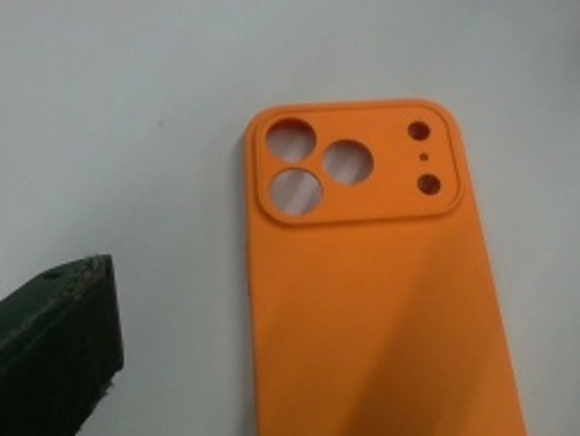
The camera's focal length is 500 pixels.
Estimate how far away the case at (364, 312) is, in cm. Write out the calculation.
Real span ~ 7.3 cm
Edges: (252, 319), (497, 305)
Span in pixels = sqrt((497 - 252)**2 + (319 - 305)**2) = 245 px
Distance from the camera = focal length * real span / span in pixels = 500 * 7.3 / 245 = 14.9 cm
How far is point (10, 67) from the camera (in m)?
0.188
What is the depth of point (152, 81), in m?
0.188
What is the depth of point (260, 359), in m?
0.141
